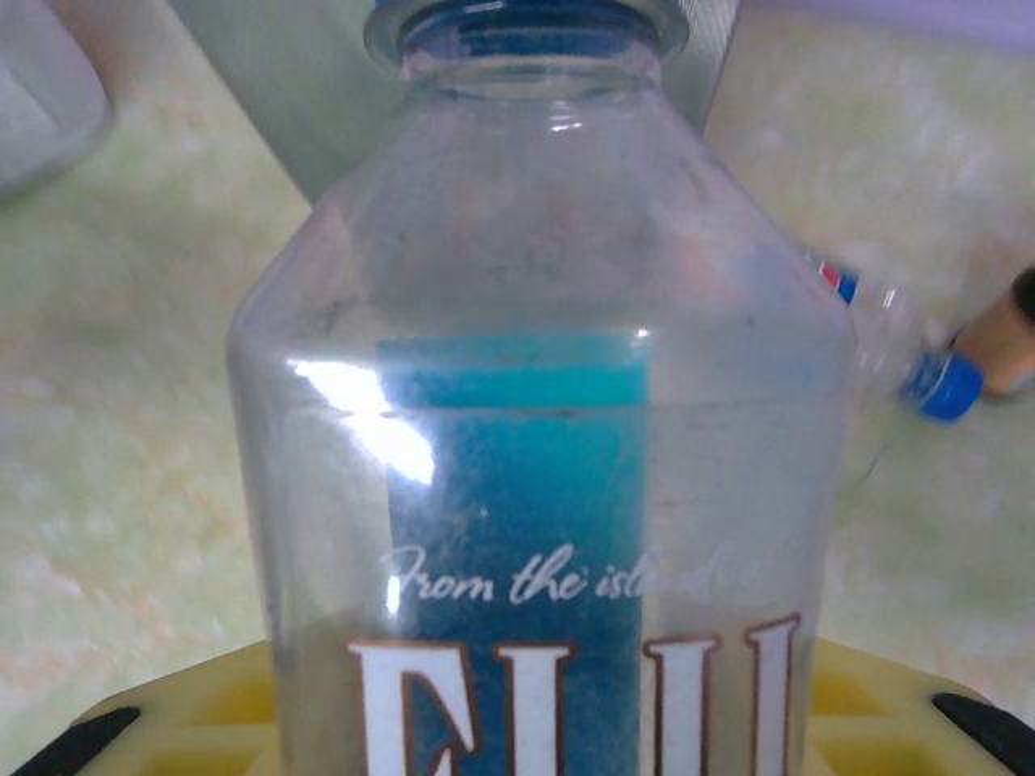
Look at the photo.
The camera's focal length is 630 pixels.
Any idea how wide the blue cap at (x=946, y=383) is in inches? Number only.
1.2
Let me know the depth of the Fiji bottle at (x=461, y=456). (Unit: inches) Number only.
2.1
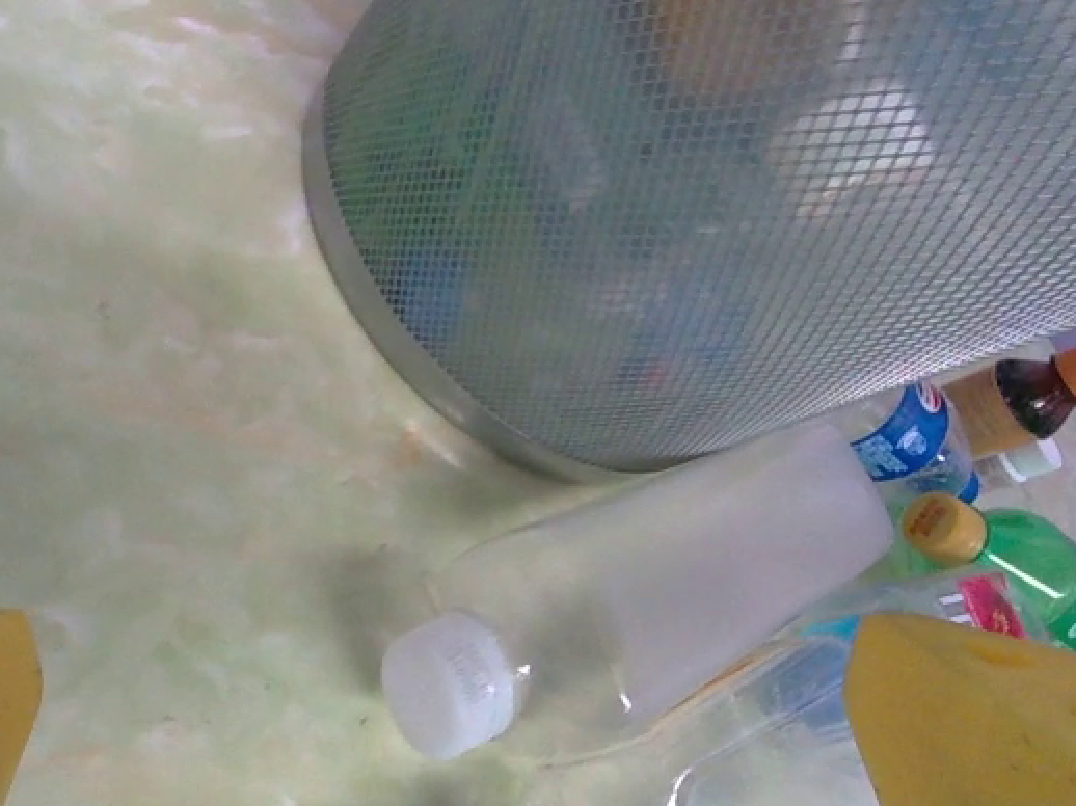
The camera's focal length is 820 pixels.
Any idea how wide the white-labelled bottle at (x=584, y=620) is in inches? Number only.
2.1
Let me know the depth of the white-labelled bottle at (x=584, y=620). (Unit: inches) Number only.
8.0
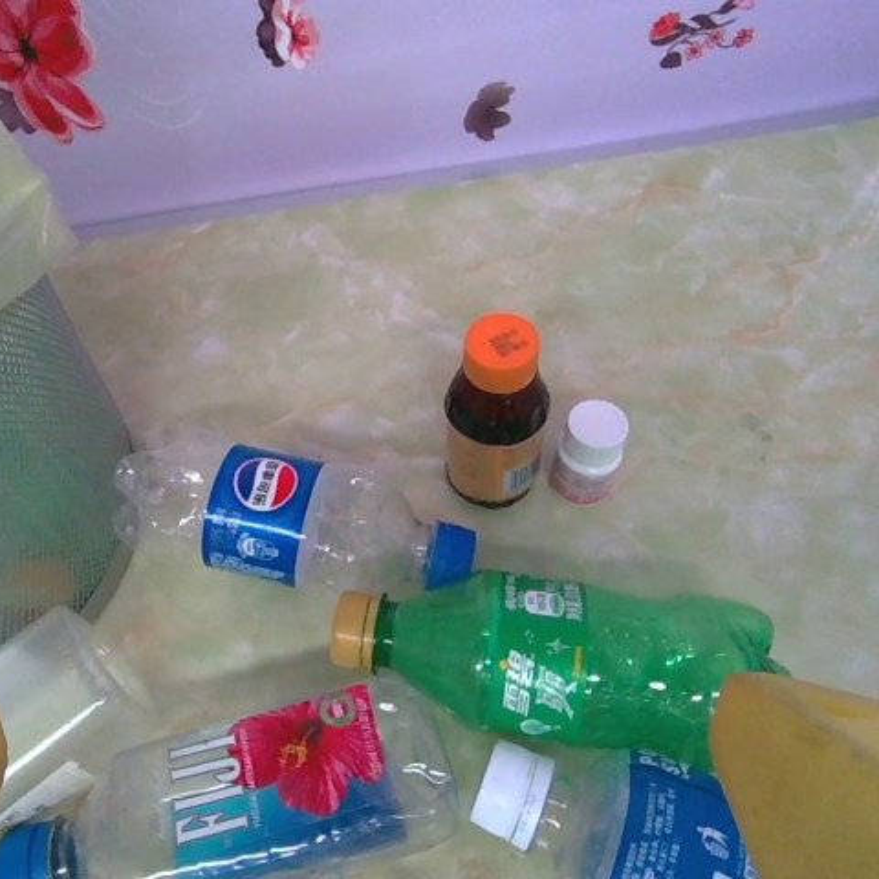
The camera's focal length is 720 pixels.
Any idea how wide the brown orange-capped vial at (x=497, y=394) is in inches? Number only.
1.6
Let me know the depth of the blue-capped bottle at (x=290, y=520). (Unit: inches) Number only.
11.4
